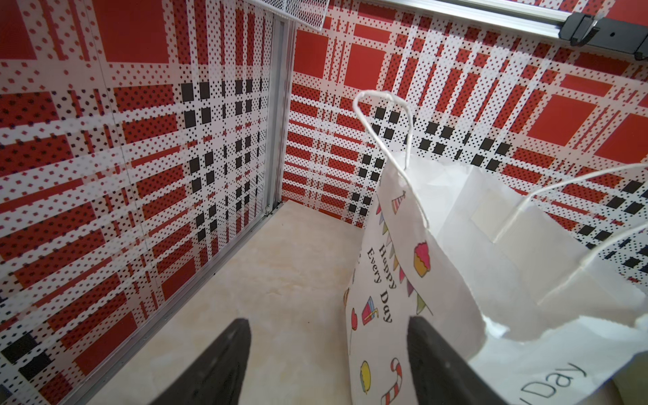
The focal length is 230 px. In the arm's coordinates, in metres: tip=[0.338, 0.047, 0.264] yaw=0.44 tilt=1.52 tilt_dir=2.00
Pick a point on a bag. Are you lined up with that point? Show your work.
Bag: at (444, 258)
Where the gripper would land if lowered straight down: below the image
Offset right in the image ≈ 0.072 m
Offset up in the image ≈ 0.047 m
Image right, in the arm's axes = (cos(yaw), sin(yaw)) = (cos(0.44), sin(0.44)) = (0.905, 0.426)
Image up, in the arm's axes = (-sin(yaw), cos(yaw)) = (-0.426, 0.905)
Move = offset right × image right + offset up × image up = 0.072 × (0.905, 0.426) + 0.047 × (-0.426, 0.905) = (0.045, 0.073) m
New position = tip + move = (0.338, 0.047) + (0.045, 0.073) = (0.383, 0.120) m
Distance to move = √(0.045² + 0.073²) = 0.086 m
Lined up (within 0.02 m)? 0.086 ≥ 0.02, so no
